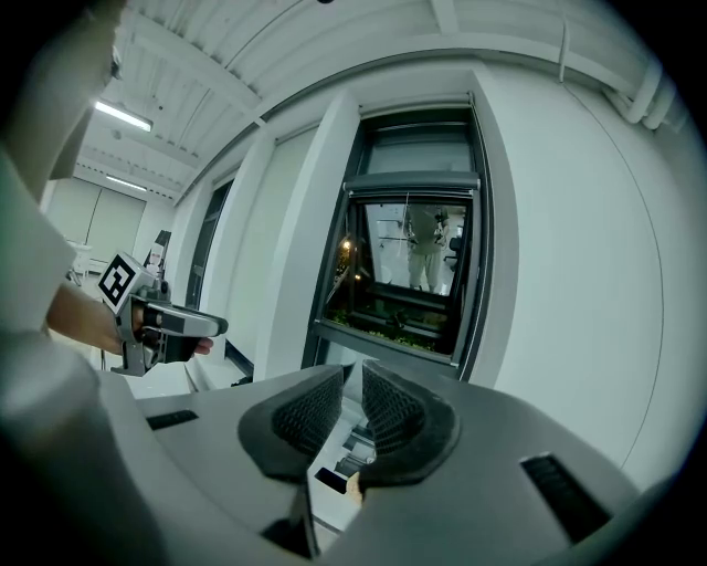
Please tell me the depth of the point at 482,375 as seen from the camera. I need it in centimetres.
approximately 41.1 cm
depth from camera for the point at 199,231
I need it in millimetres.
approximately 2158 mm
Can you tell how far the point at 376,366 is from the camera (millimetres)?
approximately 100 mm
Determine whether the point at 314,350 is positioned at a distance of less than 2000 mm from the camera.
yes
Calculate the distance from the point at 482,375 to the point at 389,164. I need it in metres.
approximately 1.408 m
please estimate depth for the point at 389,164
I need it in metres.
approximately 1.119 m
